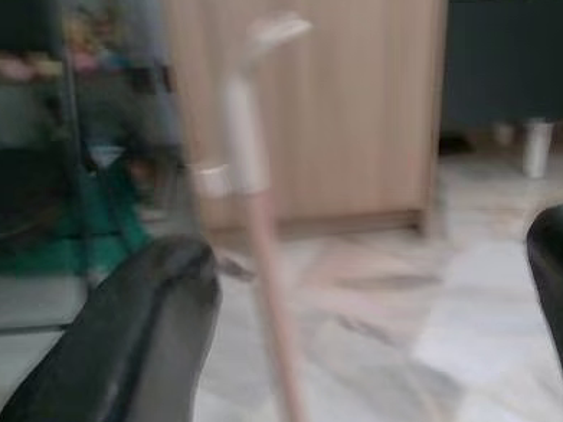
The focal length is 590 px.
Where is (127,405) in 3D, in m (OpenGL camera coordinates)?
(-0.016, -0.020, -0.060)

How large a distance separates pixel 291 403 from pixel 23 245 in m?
0.556

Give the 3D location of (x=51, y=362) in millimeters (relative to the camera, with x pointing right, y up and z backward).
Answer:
(-26, -17, -64)

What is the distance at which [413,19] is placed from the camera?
1188mm

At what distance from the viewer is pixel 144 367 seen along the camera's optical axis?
0.212ft

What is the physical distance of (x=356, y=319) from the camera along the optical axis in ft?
3.925

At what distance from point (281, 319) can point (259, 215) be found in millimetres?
83

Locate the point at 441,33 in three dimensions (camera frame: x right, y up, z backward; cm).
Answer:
(32.8, 36.1, -120.4)

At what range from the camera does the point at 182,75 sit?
3.984 feet

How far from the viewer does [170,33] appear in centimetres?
117.2

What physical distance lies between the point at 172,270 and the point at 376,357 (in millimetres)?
1071

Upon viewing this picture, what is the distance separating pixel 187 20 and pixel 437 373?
0.825 meters

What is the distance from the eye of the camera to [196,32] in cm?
117.2

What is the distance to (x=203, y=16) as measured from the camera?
3.804ft

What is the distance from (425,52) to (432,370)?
64.6cm

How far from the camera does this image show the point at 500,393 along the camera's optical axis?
3.272ft

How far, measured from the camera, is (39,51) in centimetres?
99.2
